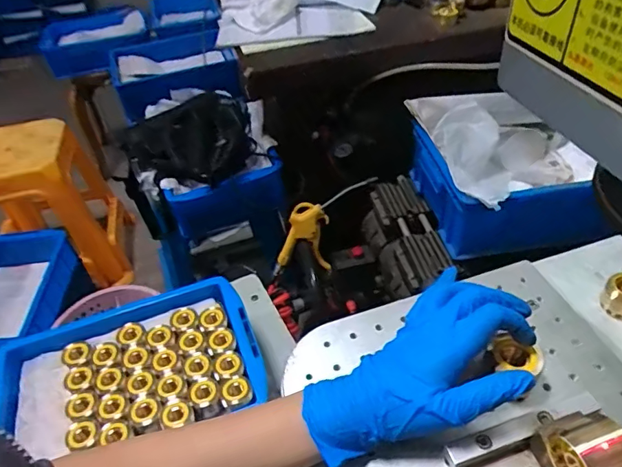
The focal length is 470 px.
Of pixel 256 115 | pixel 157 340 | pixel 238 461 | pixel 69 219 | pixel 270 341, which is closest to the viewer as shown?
pixel 238 461

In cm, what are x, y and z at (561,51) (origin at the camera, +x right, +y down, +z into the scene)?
(7.0, -5.1, 13.5)

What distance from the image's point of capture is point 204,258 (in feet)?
5.306

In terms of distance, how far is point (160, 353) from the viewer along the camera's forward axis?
65.0 centimetres

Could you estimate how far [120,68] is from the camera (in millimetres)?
1547

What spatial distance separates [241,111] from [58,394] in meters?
0.699

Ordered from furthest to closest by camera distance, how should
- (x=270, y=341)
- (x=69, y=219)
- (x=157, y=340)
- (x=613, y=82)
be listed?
(x=69, y=219) → (x=270, y=341) → (x=157, y=340) → (x=613, y=82)

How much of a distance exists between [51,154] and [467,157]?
1.006m

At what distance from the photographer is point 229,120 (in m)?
0.949

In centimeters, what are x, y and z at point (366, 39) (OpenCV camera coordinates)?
(10.2, -35.7, 87.8)

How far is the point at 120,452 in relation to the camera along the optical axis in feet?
1.113

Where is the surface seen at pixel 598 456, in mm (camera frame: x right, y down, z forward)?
(175, 135, 287)

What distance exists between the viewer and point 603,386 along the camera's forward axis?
0.372 m

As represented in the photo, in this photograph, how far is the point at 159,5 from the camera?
202.5 cm

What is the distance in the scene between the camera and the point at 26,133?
1.273 m

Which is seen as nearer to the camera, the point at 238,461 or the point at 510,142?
the point at 238,461

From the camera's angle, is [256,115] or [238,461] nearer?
[238,461]

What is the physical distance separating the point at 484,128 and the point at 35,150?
1.078m

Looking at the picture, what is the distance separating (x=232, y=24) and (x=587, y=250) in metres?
0.766

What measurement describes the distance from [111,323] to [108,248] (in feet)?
2.538

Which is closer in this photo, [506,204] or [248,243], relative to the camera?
[506,204]

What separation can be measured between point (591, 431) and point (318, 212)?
0.564 metres

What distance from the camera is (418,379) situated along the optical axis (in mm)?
326
